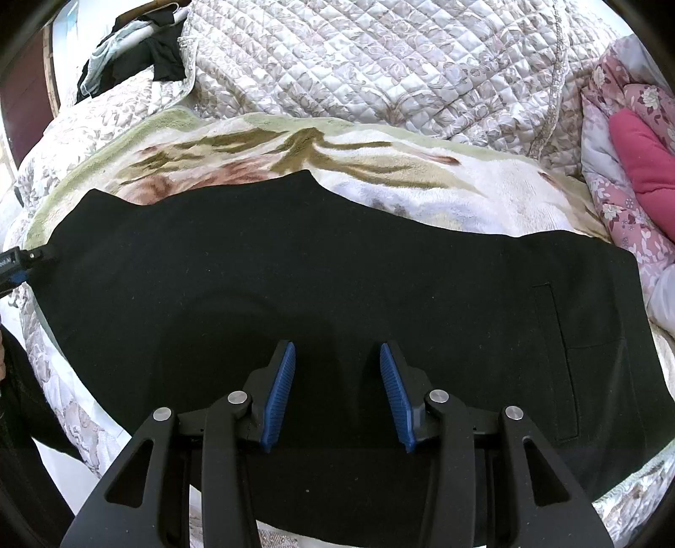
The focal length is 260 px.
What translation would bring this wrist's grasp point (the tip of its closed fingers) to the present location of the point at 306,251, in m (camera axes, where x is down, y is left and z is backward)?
(-0.056, 0.020, -0.037)

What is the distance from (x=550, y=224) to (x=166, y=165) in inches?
19.13

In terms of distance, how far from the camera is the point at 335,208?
188mm

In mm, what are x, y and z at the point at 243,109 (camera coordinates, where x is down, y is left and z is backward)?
(-374, 200, -445)

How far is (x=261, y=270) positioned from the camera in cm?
16.0

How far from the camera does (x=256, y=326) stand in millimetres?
138

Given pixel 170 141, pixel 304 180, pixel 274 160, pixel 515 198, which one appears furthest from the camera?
pixel 170 141

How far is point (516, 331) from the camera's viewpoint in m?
0.114

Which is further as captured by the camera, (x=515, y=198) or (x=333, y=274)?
(x=515, y=198)

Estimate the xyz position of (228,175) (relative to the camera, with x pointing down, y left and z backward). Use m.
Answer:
(-0.125, 0.126, -0.269)

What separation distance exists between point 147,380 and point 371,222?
7.13 inches

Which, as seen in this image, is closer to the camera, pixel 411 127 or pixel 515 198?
pixel 515 198

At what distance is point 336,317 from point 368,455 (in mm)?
74

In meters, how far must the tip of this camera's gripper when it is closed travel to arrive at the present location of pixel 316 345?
0.012

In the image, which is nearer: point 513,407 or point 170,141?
point 513,407

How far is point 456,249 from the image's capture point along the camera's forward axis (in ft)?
0.514

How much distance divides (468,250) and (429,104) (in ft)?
1.145

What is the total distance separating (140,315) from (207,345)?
0.213ft

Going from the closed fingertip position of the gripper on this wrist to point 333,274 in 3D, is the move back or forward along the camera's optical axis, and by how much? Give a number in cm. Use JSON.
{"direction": "forward", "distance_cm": 2.6}

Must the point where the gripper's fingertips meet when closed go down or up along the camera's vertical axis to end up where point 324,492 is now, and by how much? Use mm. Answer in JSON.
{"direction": "down", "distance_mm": 54}

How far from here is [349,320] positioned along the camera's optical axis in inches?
5.40

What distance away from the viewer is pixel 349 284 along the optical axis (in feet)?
0.492

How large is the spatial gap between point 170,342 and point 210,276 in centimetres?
5.2

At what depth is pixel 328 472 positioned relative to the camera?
0.091 meters

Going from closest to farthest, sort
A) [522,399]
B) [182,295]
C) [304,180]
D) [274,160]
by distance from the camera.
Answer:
[522,399] < [182,295] < [304,180] < [274,160]

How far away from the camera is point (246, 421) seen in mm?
69

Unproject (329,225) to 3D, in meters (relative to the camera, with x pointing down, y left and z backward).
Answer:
(-0.040, 0.005, -0.178)
